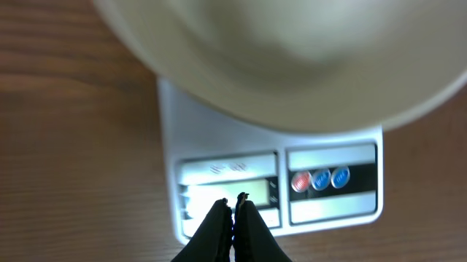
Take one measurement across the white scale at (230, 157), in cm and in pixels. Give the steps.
Real span: about 15.2 cm
Edges: (165, 162), (382, 144)
Span in pixels = sqrt((382 - 165)^2 + (162 - 144)^2) = 218 px
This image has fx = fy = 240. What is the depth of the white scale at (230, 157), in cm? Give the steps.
Distance from the camera = focal length * real span / span in pixels = 240 * 15.2 / 218 = 16.7 cm
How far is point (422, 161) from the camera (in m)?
0.195
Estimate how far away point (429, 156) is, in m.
0.196
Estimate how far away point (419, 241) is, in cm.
19.2
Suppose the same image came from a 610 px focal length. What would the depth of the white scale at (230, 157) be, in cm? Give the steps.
Distance from the camera = focal length * real span / span in pixels = 610 * 15.2 / 218 = 42.5 cm
